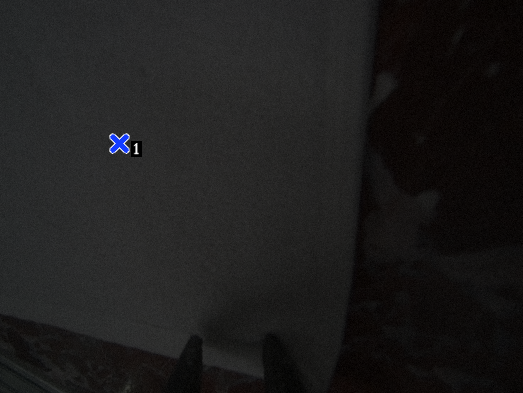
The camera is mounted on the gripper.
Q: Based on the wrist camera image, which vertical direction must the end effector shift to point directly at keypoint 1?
Up
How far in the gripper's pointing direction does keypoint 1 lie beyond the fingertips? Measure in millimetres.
20 mm
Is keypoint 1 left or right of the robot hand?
Left
